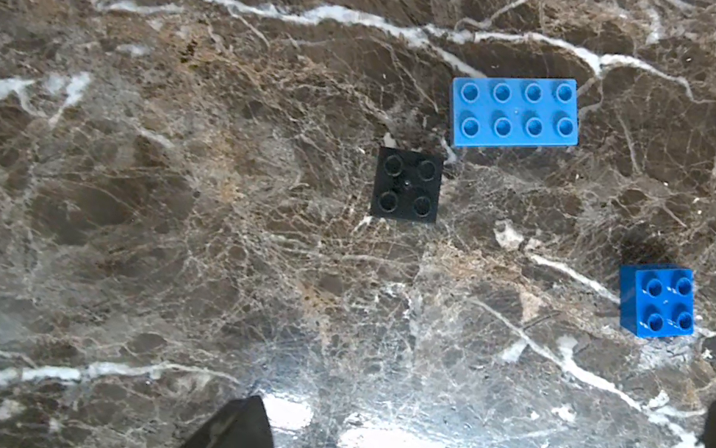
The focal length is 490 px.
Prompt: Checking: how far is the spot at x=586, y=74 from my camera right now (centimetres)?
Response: 24.5 centimetres

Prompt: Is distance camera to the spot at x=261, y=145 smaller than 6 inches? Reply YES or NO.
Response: NO

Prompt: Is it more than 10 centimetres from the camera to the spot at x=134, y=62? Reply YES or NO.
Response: YES

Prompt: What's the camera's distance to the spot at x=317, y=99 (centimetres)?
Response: 25.8 centimetres

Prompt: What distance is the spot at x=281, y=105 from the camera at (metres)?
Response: 0.260 metres

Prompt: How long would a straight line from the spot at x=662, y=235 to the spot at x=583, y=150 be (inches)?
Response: 2.5 inches

